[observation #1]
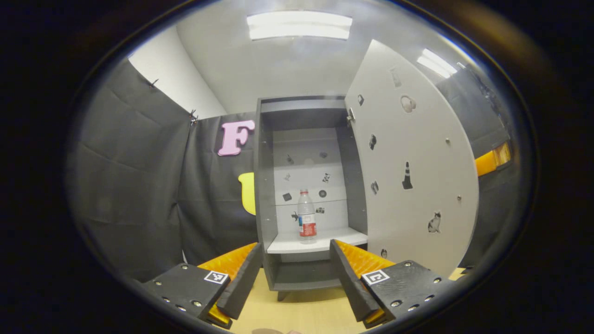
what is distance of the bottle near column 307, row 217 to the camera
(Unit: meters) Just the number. 0.51
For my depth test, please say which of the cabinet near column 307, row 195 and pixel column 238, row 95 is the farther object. pixel column 238, row 95
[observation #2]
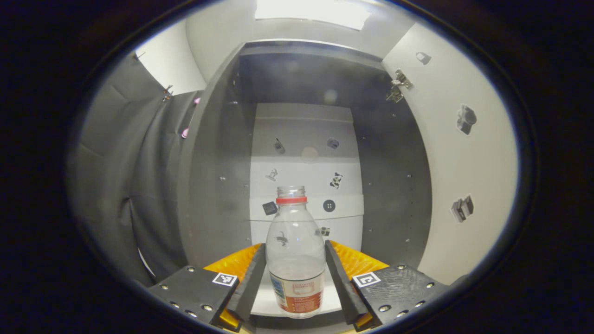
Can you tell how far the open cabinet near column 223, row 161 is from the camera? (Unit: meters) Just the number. 0.22
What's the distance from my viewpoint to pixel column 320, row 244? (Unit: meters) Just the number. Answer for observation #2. 0.12
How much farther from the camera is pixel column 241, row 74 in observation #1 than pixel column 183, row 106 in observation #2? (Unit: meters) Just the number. 1.12
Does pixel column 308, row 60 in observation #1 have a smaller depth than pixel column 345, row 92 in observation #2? No.
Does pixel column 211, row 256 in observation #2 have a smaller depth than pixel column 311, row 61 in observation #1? Yes.
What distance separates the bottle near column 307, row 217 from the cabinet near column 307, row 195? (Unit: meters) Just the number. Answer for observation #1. 0.09
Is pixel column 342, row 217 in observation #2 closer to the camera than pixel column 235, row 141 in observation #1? Yes.
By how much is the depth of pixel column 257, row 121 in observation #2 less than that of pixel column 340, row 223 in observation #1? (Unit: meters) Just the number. 0.20
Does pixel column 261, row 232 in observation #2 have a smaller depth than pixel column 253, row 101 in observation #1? Yes.
